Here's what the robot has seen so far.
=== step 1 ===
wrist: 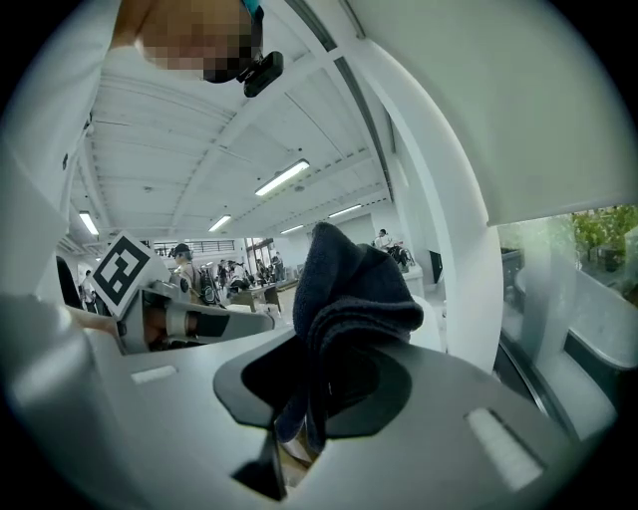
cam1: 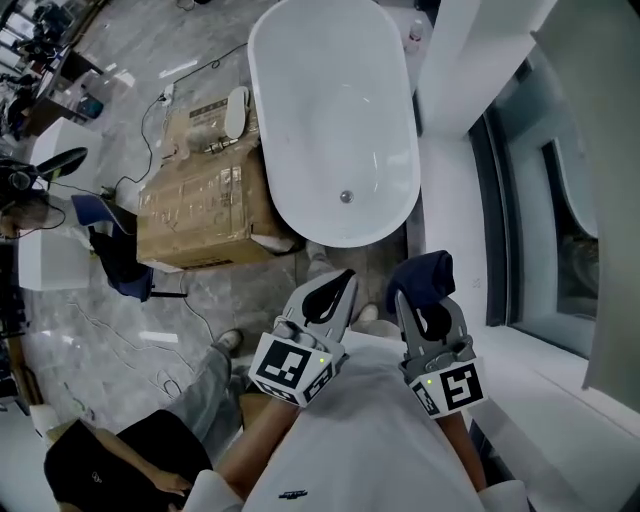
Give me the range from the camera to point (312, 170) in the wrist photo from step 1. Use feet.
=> 9.2 ft
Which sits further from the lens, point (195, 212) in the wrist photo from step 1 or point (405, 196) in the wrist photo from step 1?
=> point (195, 212) in the wrist photo from step 1
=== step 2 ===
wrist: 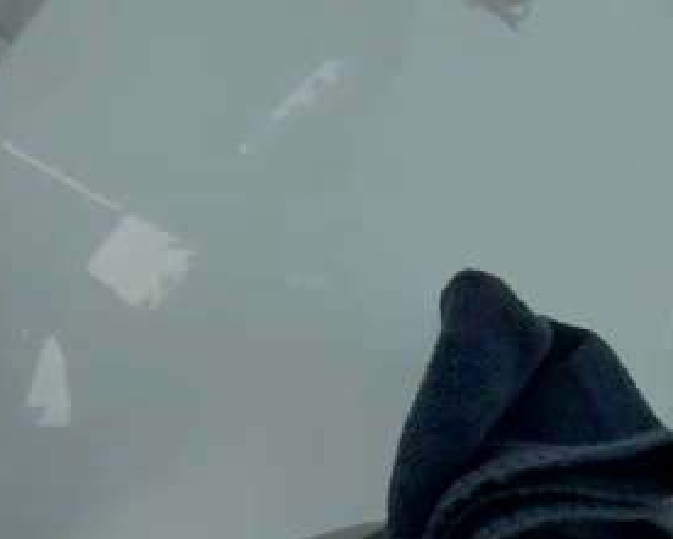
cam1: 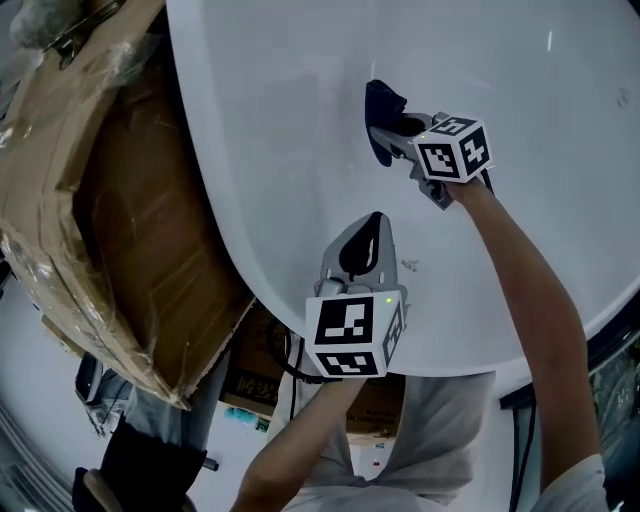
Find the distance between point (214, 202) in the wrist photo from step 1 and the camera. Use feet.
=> 9.8 ft
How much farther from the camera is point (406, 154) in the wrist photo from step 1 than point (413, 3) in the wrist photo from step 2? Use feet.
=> 3.9 ft
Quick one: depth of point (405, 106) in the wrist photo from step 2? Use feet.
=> 0.6 ft
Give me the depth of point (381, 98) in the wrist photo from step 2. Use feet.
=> 0.7 ft
